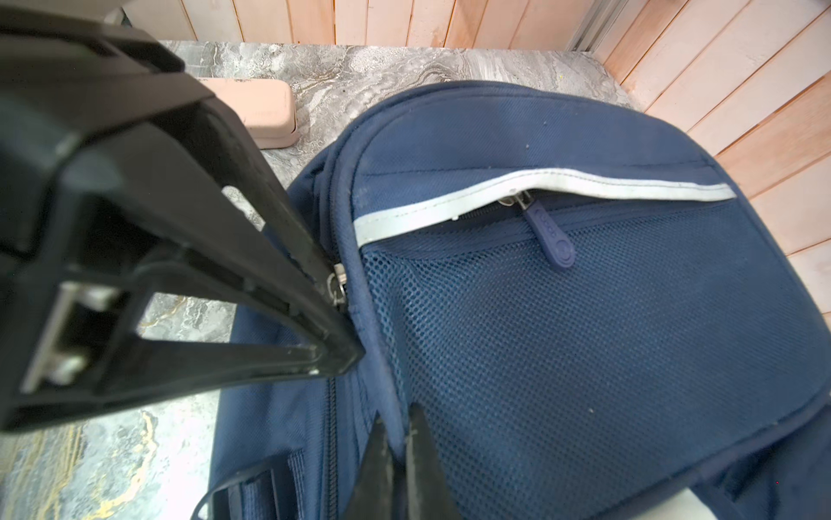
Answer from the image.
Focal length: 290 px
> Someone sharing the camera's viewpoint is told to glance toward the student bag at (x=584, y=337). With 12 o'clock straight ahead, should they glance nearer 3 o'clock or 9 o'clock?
3 o'clock
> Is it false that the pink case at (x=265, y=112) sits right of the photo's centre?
yes
